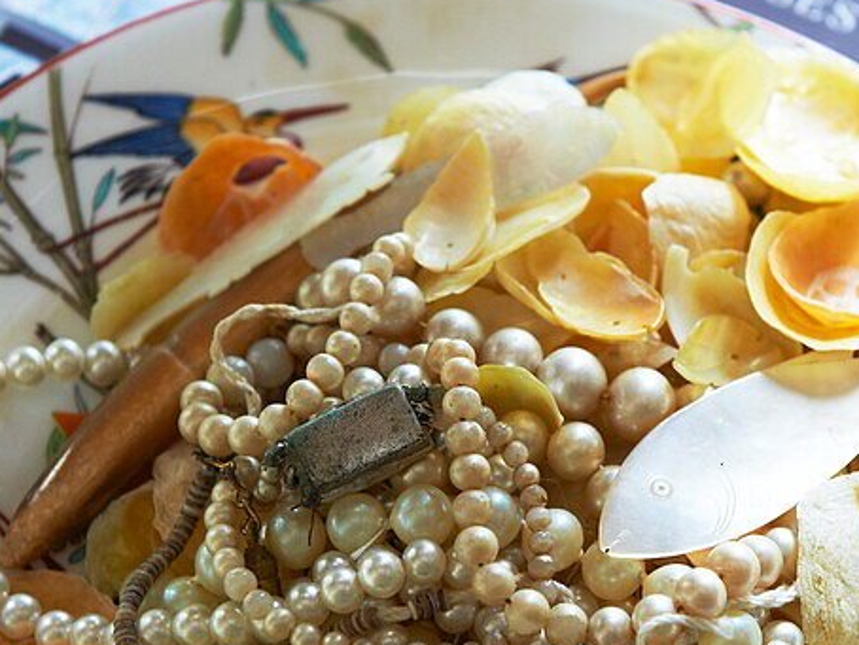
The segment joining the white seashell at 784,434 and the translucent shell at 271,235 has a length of 9.2 cm.
